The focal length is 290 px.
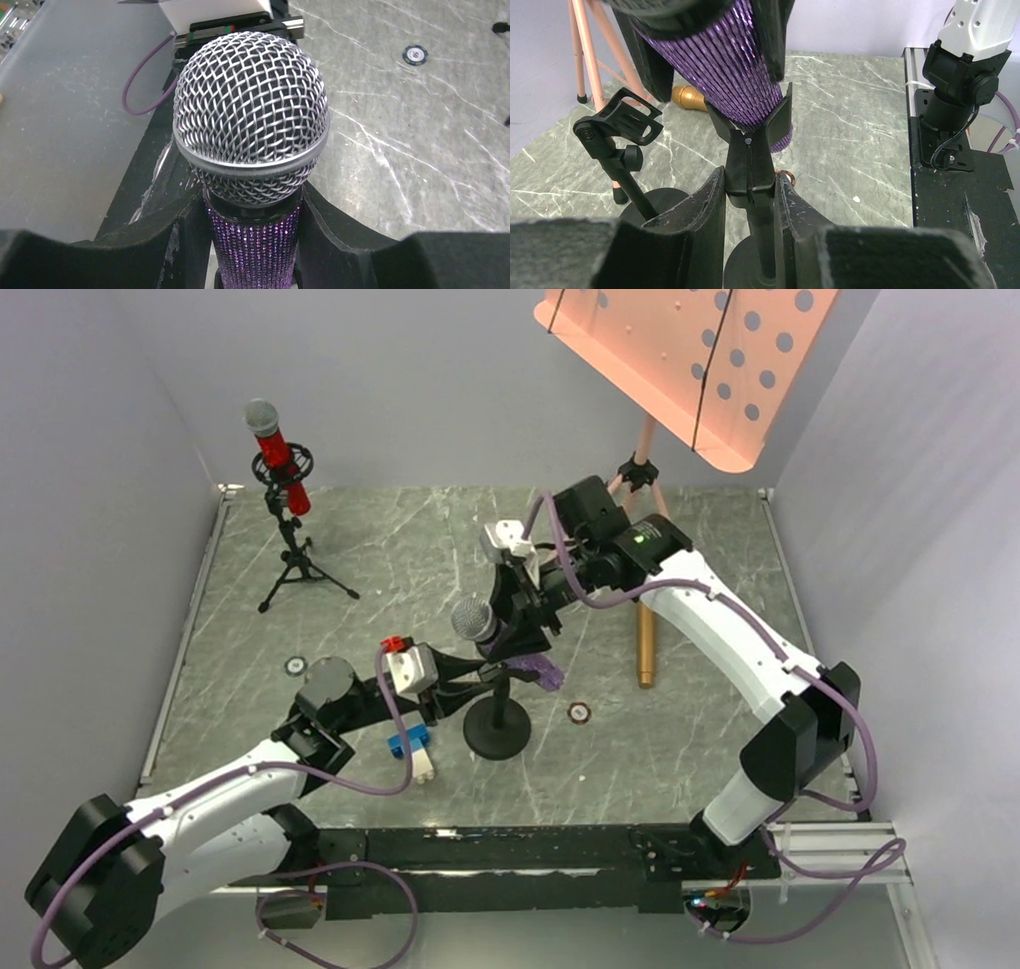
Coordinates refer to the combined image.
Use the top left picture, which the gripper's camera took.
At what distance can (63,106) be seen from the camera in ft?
1.79

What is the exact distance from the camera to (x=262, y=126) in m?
0.08

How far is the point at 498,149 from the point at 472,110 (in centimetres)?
6.7

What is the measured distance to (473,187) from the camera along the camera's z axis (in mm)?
381

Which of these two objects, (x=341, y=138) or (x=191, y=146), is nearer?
(x=191, y=146)

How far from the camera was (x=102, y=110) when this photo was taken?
1.724 ft

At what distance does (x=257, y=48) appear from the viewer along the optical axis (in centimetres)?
8.4

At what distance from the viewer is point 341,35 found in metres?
0.51

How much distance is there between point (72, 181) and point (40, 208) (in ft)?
0.21

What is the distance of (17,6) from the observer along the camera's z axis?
66.6cm

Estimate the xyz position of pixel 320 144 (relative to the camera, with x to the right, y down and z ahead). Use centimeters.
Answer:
(2.0, 0.0, 8.6)

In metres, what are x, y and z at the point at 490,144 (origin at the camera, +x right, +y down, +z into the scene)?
(0.341, 0.000, 0.398)

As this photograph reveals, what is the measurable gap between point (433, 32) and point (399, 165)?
0.826 ft

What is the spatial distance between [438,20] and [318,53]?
0.21 meters

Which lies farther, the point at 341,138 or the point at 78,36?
the point at 78,36

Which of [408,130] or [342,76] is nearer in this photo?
[408,130]

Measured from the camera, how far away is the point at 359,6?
0.52 metres

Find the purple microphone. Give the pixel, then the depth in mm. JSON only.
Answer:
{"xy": [253, 157], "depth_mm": 79}
